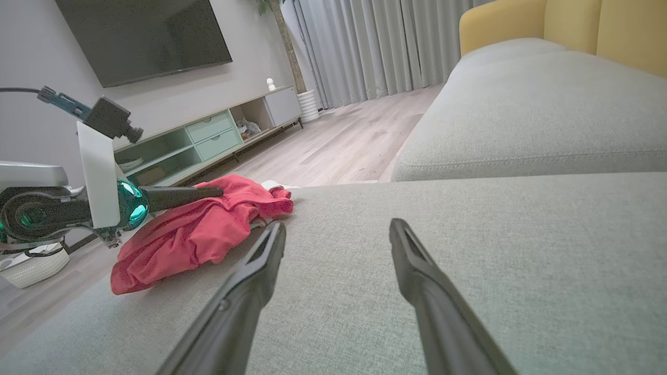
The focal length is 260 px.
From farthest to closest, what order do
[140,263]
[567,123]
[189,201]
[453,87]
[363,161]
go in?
[363,161] > [453,87] > [567,123] > [189,201] > [140,263]

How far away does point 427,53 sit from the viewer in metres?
3.03

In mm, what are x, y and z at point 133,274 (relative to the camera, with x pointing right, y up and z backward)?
(-207, -67, -262)

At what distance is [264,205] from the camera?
32.3 centimetres

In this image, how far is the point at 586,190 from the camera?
0.754 feet

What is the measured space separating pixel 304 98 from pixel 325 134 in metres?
0.96

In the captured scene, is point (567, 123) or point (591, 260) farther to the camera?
point (567, 123)

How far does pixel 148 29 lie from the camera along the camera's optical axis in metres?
1.86

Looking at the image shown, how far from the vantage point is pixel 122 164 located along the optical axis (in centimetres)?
168.8

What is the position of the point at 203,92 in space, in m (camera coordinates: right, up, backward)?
(-1.204, 1.080, -2.352)

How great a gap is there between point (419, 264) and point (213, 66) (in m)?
2.96

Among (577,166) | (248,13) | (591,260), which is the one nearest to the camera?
(591,260)

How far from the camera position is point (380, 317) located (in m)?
0.17

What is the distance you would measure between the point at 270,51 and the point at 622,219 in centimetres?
355.0

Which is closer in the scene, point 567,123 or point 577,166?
point 577,166

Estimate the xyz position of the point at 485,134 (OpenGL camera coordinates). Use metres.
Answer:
(0.283, 0.140, -0.474)

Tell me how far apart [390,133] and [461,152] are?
1.52 meters

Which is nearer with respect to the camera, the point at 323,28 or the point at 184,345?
the point at 184,345

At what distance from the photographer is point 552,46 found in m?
1.19

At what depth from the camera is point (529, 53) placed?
1150mm

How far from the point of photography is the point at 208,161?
6.744 feet

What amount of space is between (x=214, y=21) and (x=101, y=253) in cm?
219.5

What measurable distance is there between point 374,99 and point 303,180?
245.1 centimetres
